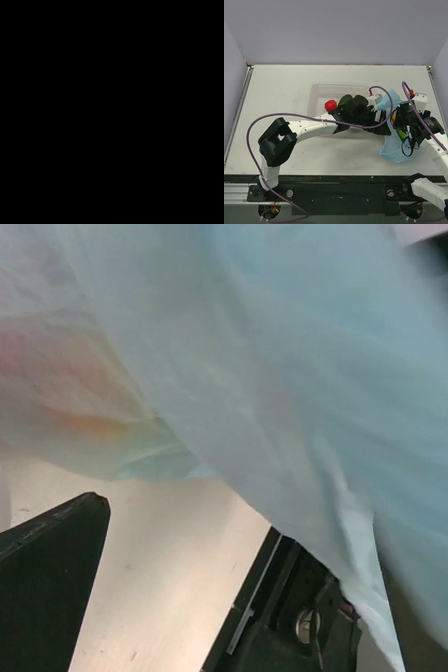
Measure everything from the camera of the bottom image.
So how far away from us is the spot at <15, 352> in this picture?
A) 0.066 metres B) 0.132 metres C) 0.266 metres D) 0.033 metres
C) 0.266 metres
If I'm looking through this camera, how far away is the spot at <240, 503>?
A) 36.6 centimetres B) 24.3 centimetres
A) 36.6 centimetres
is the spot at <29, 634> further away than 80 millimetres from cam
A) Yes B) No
A) Yes
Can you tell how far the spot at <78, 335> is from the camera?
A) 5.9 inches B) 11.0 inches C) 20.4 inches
B) 11.0 inches
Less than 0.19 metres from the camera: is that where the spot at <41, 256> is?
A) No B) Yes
A) No
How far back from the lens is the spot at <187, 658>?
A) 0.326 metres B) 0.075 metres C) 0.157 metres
A) 0.326 metres
